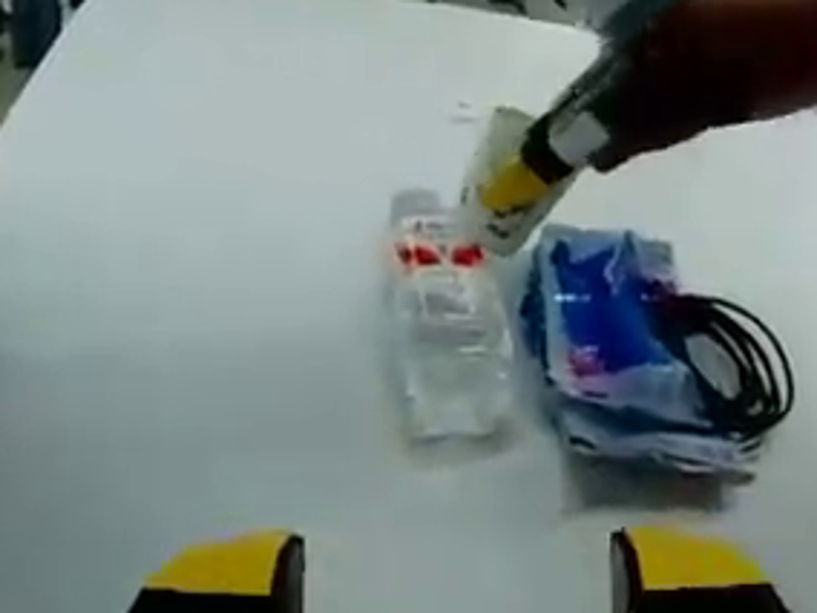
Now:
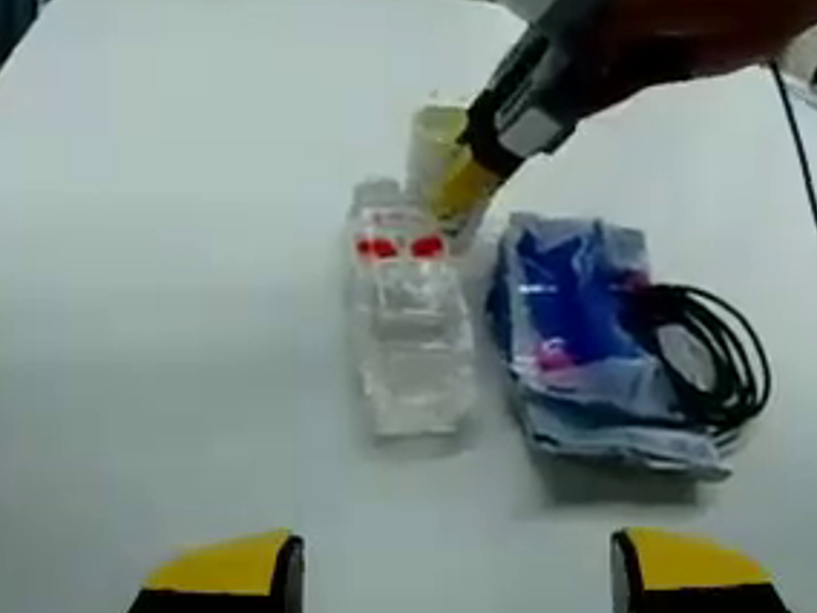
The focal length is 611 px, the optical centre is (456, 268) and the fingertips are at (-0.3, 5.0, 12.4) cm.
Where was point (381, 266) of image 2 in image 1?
[422, 273]
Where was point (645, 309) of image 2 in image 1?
[674, 319]
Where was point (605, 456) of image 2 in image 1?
[637, 459]
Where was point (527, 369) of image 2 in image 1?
[563, 375]
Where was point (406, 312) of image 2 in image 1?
[447, 317]
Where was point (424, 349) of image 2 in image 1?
[463, 353]
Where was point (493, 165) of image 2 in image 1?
[543, 172]
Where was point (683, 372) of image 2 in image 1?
[710, 380]
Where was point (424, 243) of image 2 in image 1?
[463, 251]
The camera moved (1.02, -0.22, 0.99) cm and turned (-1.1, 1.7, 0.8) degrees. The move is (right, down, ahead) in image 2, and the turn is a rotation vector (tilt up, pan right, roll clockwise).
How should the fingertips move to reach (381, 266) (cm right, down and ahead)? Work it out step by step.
In image 1: (422, 273)
Lens distortion: small
Without the rotation = (422, 273) rotated by (1.1, -1.7, -0.8) degrees = (404, 262)
Parallax in x = 404 − 381 = 23 px
Pixels from centre = 404 − 456 = -52 px
Depth = (focal length × move right − pixels from centre × move ahead) ÷ parallax = (611 × 1.02 − (-52) × 0.99) ÷ 23 = (623.22 − (-51.48)) ÷ 23 = 674.7 ÷ 23 = 29.3 cm
Right of the camera = (x − centre x) × depth ÷ focal length = (381 − 456) × 29.3 ÷ 611 = -3.6 cm
Down from the camera = (y − centre y) × depth ÷ focal length = (266 − 268) × 29.3 ÷ 611 = -0.1 cm
Offset = (right, down, depth) − fingertips = (-3.6, -0.1, 29.3) − (-0.3, 5.0, 12.4) = (-3.3, -5.1, 16.9) cm
Between the fingers? no
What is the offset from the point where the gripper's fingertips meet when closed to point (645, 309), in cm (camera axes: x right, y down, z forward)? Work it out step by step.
In image 1: (674, 319)
Lens distortion: small
Without the rotation = (674, 319) rotated by (1.1, -1.7, -0.8) degrees = (654, 304)
Parallax in x = 654 − 645 = 9 px, too small to triangulate
Depth ≈ 36.4 cm
Right of the camera ≈ 11.7 cm
Down from the camera ≈ 2.5 cm
Offset = (right, down, depth) − fingertips = (11.7, 2.5, 36.4) − (-0.3, 5.0, 12.4) = (12.0, -2.5, 24.0) cm
Between the fingers? no
